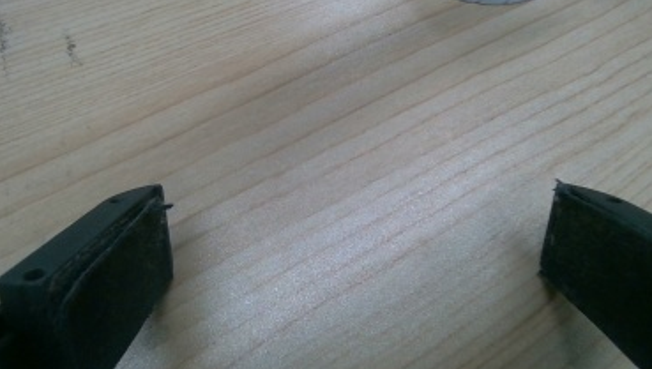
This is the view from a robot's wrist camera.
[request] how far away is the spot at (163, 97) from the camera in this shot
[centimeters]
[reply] That's 11.7 cm.
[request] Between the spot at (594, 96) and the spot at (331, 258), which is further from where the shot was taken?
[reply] The spot at (594, 96) is the more distant one.
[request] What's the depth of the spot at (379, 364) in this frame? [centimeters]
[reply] Somewhere near 8.7 cm.
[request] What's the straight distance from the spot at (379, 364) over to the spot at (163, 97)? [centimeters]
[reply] Looks like 9.7 cm.
